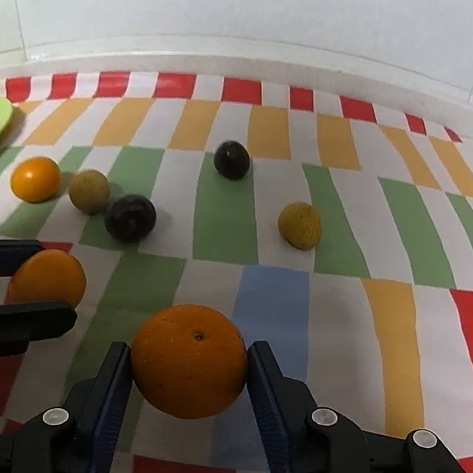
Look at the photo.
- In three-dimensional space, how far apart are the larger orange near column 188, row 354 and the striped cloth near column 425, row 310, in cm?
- 15.6 centimetres
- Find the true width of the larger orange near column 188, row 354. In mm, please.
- 37 millimetres
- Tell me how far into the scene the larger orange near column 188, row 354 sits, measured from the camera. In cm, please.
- 10.2 centimetres
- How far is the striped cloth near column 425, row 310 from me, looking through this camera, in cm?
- 17.2 centimetres
